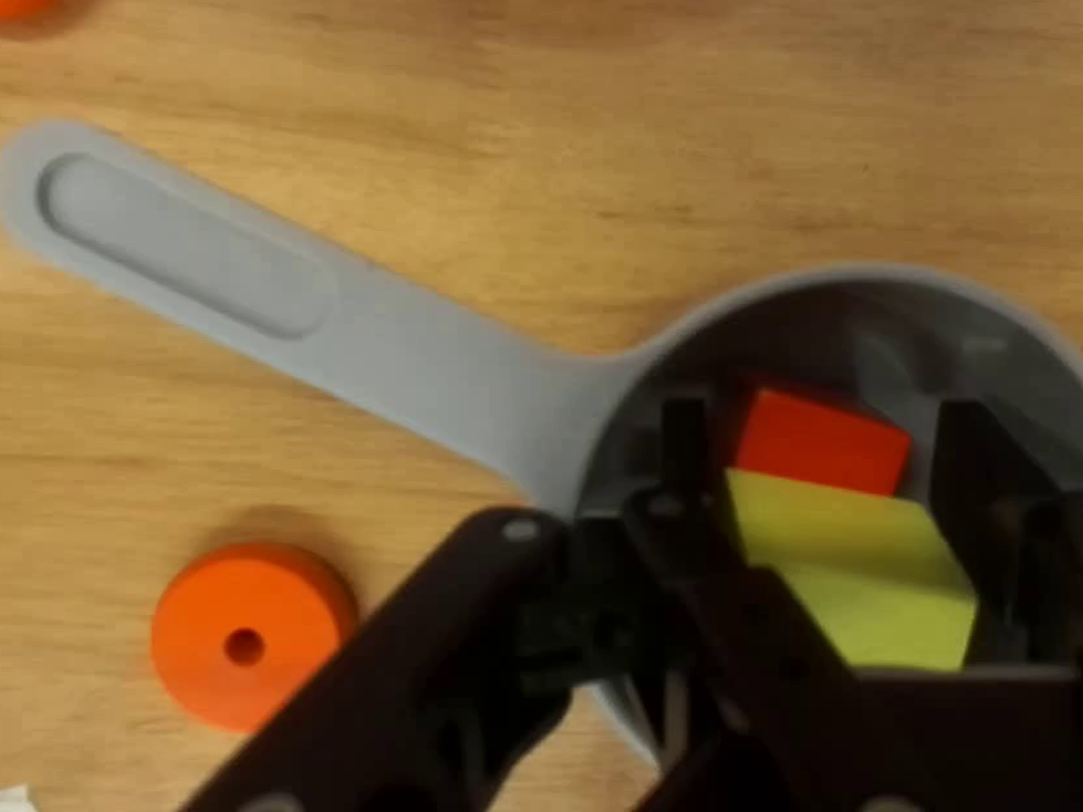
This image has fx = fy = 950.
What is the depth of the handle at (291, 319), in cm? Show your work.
True size ~ 2.6 cm
Edges: (270, 365), (327, 242)
Size in pixels = sqrt((327 - 270)**2 + (365 - 242)**2) = 136 px
Distance = focal length * true size / size in pixels = 950 * 2.6 / 136 = 18.2 cm
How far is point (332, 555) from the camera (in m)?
0.191
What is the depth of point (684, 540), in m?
0.118
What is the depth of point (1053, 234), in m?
0.193
